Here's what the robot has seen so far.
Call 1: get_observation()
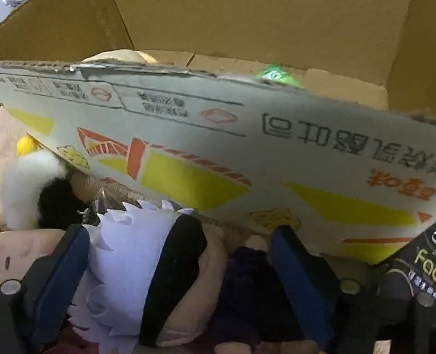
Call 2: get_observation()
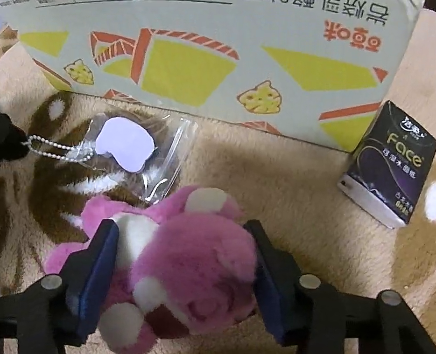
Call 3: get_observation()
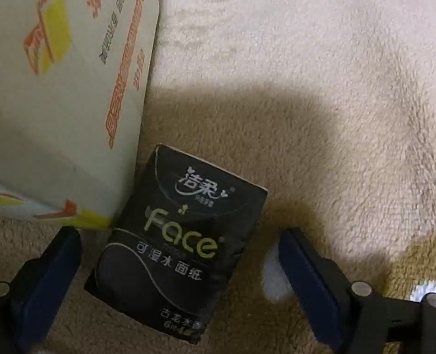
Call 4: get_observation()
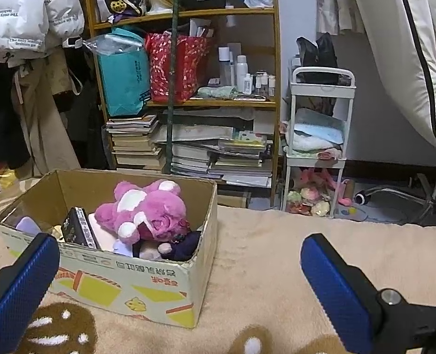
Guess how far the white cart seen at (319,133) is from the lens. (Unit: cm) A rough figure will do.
88
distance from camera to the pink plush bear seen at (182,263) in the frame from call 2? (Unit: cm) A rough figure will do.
9
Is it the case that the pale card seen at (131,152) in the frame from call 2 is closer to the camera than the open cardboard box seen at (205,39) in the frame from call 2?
nope
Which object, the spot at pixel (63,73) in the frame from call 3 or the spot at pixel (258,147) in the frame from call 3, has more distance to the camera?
spot at pixel (258,147) in the frame from call 3
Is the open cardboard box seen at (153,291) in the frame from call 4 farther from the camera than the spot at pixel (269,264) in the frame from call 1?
yep
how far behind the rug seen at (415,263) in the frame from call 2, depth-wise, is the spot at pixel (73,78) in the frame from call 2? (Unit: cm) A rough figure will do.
5
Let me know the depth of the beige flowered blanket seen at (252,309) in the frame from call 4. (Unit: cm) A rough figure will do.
31
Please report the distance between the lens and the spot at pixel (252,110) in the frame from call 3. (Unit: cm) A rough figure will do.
14
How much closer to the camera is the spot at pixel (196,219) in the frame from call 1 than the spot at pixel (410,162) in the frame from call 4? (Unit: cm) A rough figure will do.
109
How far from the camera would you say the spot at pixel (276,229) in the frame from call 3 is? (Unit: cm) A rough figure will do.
12
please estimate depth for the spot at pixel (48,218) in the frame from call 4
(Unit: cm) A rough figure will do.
37
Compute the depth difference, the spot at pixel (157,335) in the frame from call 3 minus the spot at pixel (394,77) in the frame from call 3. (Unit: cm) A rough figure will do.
-3
